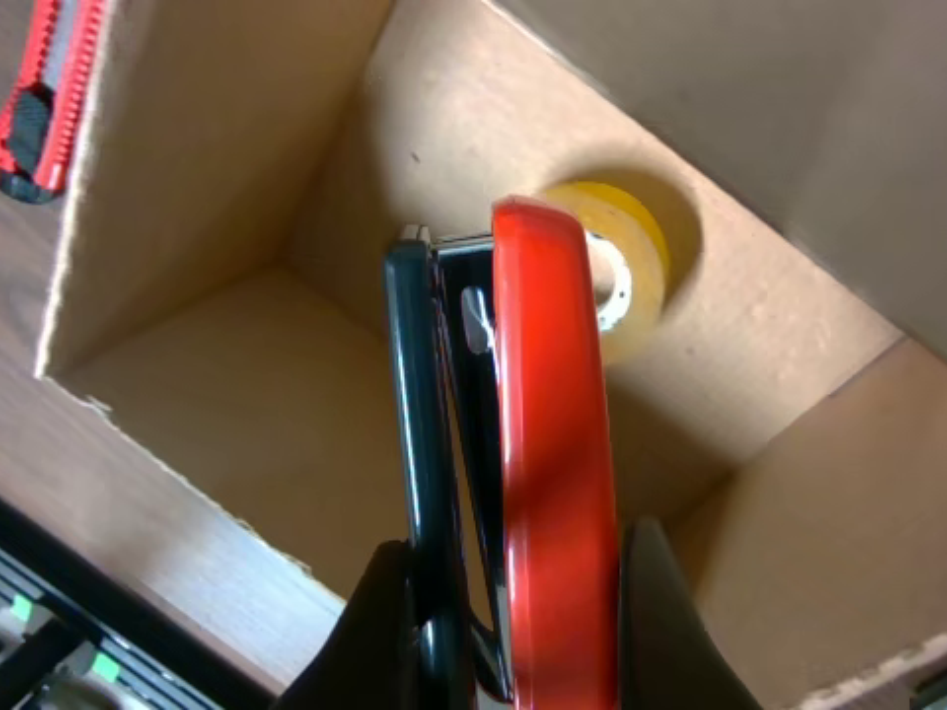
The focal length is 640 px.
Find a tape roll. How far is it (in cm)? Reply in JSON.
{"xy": [608, 210], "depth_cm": 18.6}
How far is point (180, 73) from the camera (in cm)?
13.2
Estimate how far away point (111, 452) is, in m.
0.336
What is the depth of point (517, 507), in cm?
6.9
